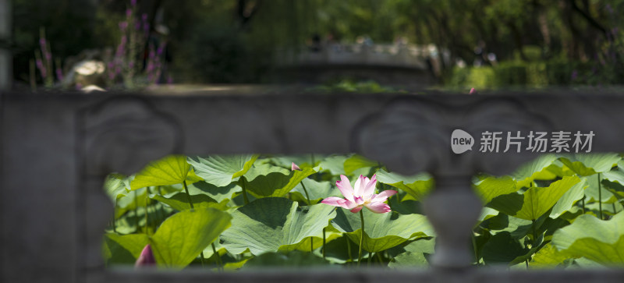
closer to camera: the green lotus leaf located at <274, 225> or the stone railing post located at <452, 220>? Answer in a sentence.
=> Between the green lotus leaf located at <274, 225> and the stone railing post located at <452, 220>, the one more in the foreground is the stone railing post.
